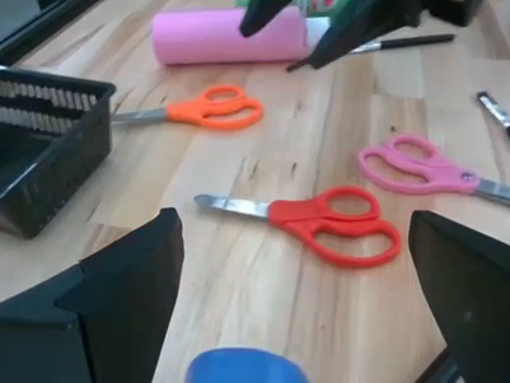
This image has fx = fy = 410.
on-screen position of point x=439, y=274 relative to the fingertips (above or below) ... Below.
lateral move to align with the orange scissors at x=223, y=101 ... 5 centimeters left.
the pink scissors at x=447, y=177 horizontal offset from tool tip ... 11 centimeters right.
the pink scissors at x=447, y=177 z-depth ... 27 centimeters.
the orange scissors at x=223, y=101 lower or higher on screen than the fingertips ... Higher.
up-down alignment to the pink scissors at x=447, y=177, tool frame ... 5 centimeters down.
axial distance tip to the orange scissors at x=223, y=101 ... 24 centimeters.
